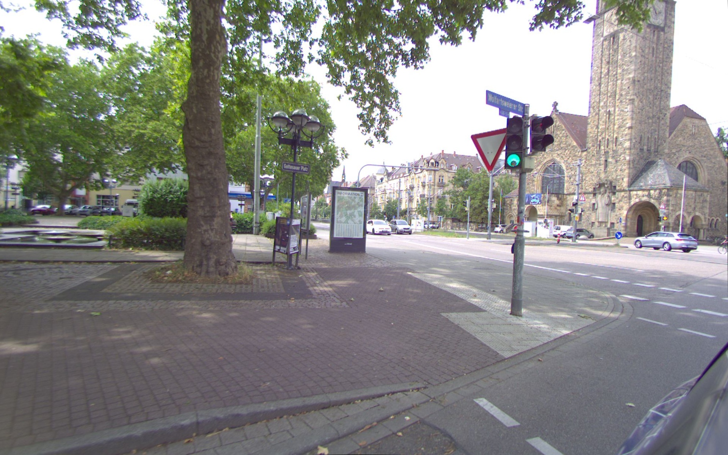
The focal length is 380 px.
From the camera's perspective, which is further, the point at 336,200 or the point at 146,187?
the point at 146,187

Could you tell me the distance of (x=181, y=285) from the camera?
6933 millimetres

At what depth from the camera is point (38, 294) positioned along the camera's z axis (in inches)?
228

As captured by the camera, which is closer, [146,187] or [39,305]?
[39,305]

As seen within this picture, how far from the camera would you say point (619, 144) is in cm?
5280

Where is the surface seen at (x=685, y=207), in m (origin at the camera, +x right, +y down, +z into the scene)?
(39.88, -1.82, 46.01)

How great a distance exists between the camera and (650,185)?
158ft

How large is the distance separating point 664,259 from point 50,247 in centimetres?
2347

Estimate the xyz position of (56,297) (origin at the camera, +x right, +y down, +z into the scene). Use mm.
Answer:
(-4627, 1092, 5759)

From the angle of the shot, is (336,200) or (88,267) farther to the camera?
(336,200)

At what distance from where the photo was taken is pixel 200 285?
7.04 m

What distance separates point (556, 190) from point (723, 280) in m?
53.6

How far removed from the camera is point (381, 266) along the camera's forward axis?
34.5 ft

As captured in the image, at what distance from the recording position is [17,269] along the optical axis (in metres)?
7.67

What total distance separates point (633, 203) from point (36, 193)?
91062mm

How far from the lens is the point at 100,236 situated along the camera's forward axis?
1155 cm

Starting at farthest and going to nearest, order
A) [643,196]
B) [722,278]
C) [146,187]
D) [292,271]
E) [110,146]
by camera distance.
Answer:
1. [643,196]
2. [110,146]
3. [146,187]
4. [722,278]
5. [292,271]

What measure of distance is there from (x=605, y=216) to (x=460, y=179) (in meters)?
30.6

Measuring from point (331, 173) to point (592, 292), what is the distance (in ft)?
160

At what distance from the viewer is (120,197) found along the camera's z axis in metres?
63.1

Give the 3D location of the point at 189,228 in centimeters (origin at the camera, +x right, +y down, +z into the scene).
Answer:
(-343, 9, 763)

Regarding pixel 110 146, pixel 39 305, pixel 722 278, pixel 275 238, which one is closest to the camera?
pixel 39 305

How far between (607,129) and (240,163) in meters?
51.4
